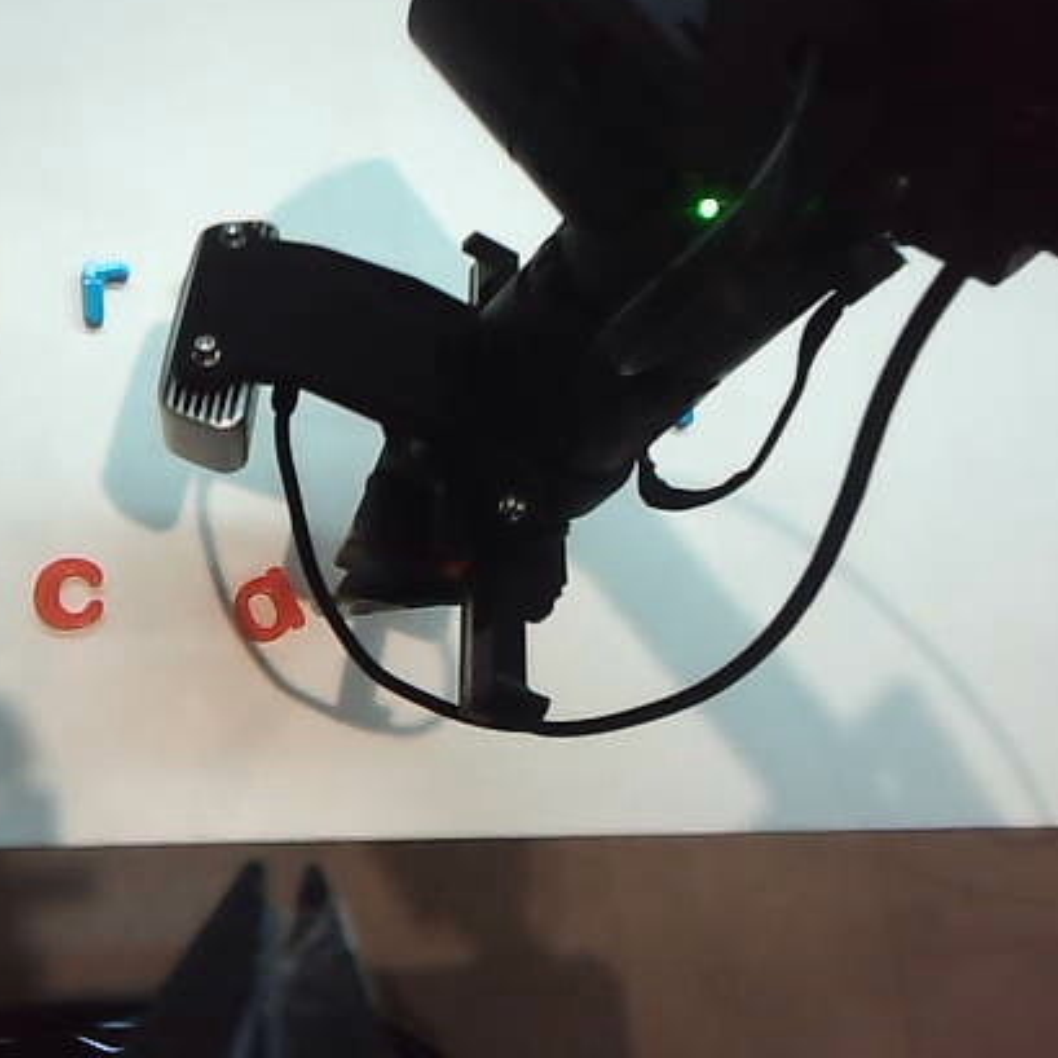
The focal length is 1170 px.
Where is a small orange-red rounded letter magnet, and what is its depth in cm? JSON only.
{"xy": [283, 616], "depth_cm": 41.3}
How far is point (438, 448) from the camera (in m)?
0.308
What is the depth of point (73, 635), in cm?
39.5
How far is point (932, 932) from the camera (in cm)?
119.2
